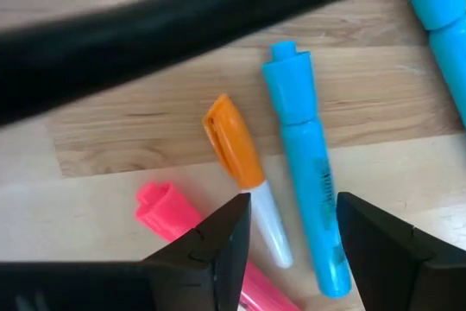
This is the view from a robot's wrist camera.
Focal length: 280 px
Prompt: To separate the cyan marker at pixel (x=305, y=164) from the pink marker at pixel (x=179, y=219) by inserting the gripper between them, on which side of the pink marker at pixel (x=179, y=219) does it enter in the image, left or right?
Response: right

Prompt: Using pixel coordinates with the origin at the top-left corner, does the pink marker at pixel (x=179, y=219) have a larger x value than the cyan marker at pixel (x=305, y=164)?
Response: no

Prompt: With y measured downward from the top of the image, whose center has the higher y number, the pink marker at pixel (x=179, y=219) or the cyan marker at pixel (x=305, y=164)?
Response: the pink marker

